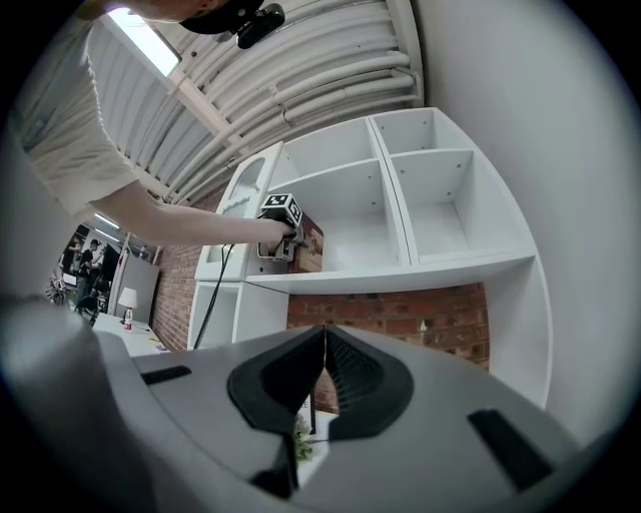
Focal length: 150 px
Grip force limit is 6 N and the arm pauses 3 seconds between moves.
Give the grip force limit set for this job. 6 N
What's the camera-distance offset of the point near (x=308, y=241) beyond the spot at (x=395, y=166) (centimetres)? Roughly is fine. Approximately 13 cm.
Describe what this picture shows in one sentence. A fisheye view over a gripper shows a person in a light short-sleeved top reaching a hand-held device into a white shelving unit against a brick wall.
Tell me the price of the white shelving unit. Can't tell from the photo.
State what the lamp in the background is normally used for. It is normally used to give light.
